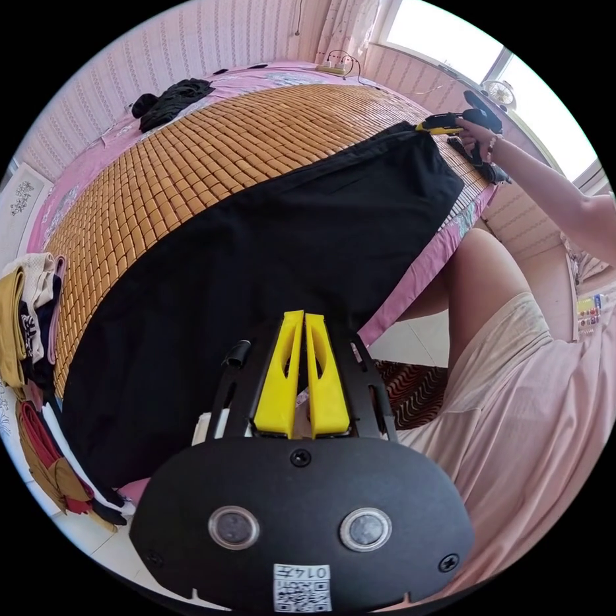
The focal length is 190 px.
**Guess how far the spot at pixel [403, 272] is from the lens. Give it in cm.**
24.6 cm.

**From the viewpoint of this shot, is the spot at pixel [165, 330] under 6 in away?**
No.

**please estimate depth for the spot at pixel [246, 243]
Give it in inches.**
8.9 in.

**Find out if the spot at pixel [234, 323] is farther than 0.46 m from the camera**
No.

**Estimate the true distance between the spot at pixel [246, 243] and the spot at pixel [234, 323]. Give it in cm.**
10.4 cm.

